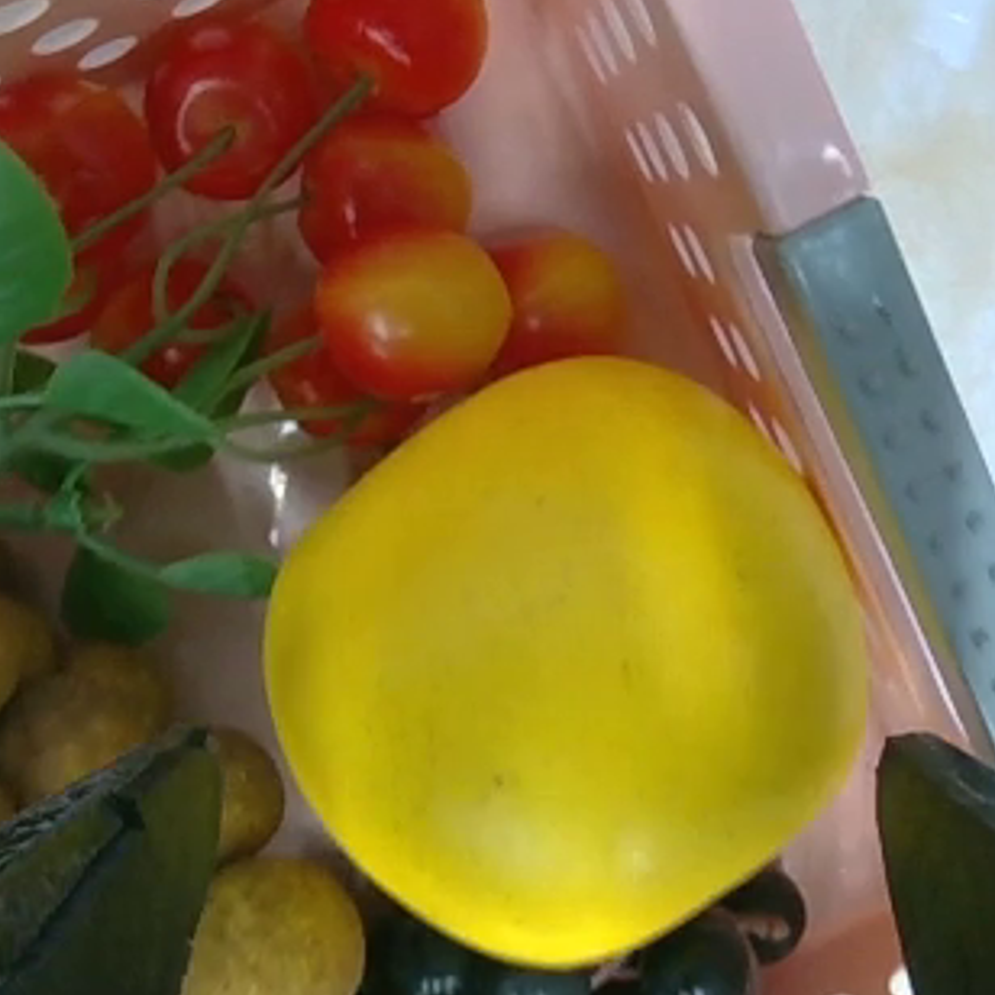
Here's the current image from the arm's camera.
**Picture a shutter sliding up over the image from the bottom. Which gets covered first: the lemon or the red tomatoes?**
The lemon.

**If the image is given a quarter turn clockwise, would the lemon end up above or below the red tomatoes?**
Below.

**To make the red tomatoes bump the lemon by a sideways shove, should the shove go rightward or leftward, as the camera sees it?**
Rightward.

